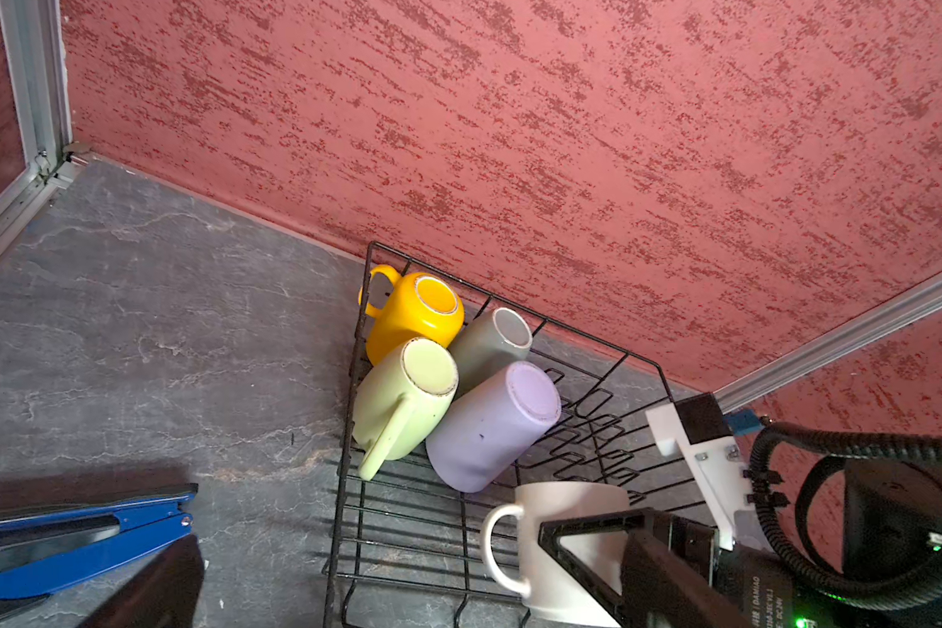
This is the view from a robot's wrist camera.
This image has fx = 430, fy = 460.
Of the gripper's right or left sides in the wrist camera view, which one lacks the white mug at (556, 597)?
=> Left.
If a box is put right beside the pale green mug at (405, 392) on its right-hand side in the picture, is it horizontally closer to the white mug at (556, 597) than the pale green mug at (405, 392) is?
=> Yes.
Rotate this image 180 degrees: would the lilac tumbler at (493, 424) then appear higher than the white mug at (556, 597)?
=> No.
